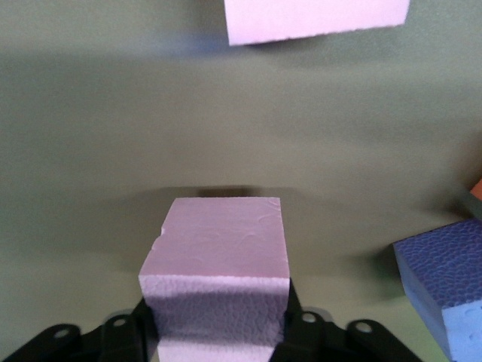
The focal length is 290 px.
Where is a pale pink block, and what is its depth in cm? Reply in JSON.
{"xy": [254, 22], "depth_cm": 9.4}
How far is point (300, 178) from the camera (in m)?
0.19
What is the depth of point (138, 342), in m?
0.10
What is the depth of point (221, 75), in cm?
15.7
